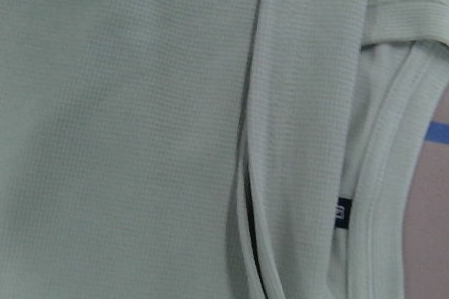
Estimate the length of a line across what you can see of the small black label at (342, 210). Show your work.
True size ≈ 1.4 cm
Opposite edges: (340, 227), (345, 198)
Size in the image = √((345 - 340)² + (227 - 198)²) = 29 px
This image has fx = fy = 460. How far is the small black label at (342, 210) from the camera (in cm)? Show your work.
Depth = focal length × true size / size in the image = 460 × 1.4 / 29 = 22.2 cm
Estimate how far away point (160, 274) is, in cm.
21.2
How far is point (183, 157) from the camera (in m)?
0.21
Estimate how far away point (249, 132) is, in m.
0.21
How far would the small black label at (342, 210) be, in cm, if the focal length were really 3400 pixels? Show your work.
Depth = focal length × true size / size in the image = 3400 × 1.4 / 29 = 164.1 cm
